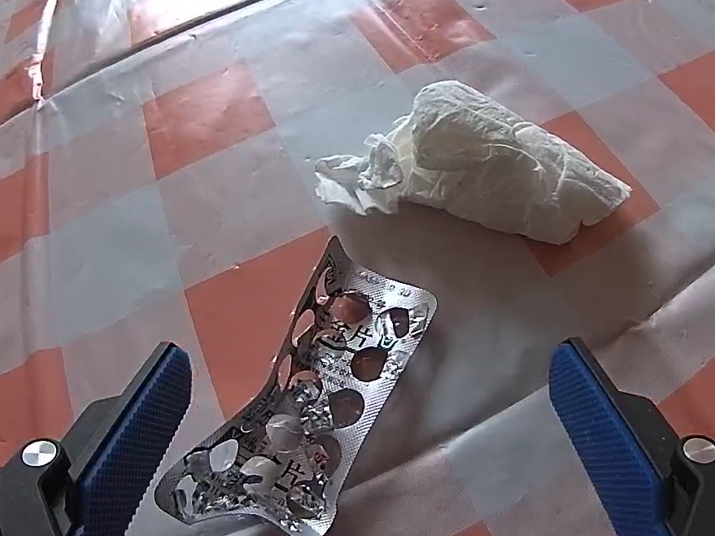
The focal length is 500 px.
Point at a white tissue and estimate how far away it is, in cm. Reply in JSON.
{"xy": [464, 155], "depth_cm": 15.0}
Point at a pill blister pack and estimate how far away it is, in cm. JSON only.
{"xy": [278, 464], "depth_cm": 12.9}
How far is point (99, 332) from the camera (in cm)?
16.4
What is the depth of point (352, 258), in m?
0.171
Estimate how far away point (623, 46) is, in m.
0.218
